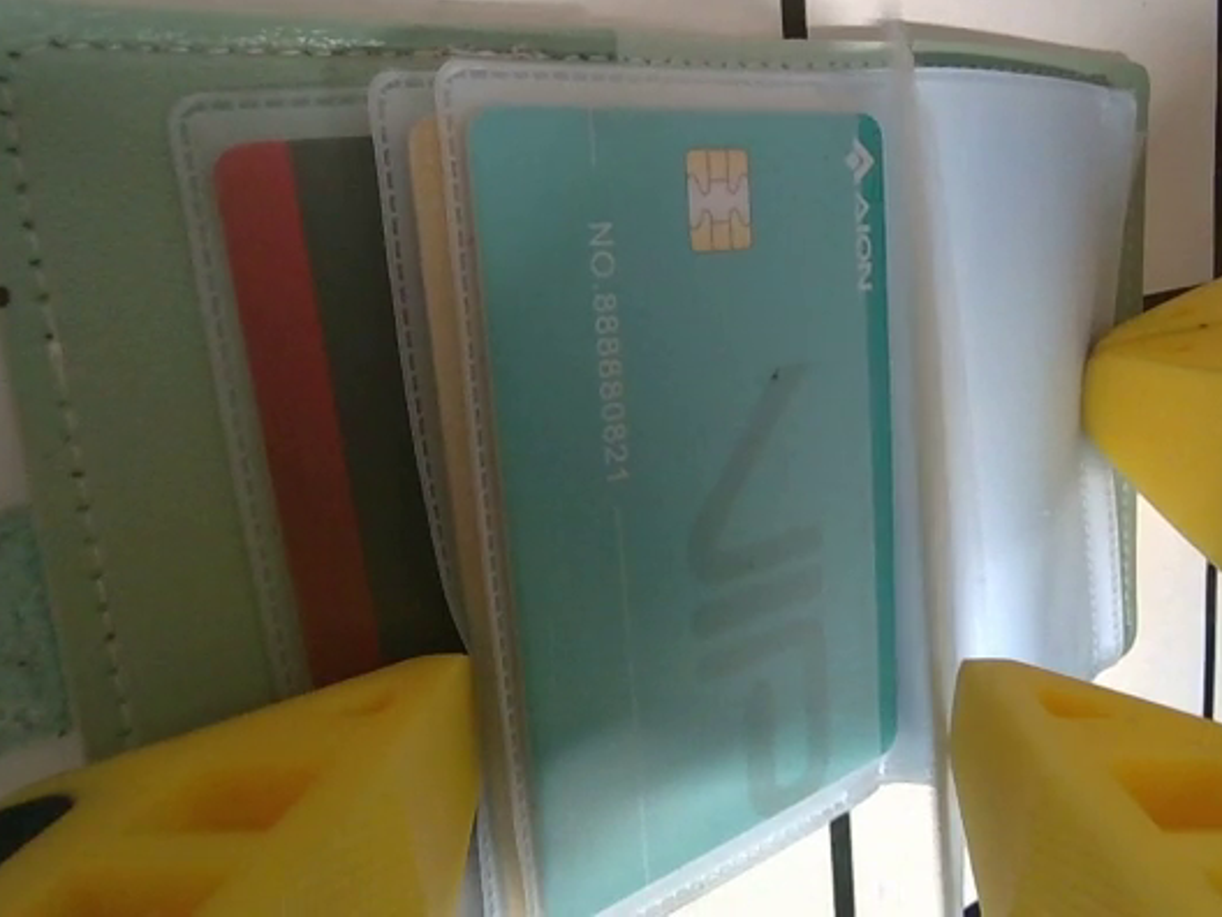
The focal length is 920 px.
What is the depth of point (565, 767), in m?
0.100
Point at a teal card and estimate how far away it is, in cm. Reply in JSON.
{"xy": [681, 262], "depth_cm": 10.1}
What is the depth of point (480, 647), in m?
0.094
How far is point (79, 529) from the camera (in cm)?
8.1
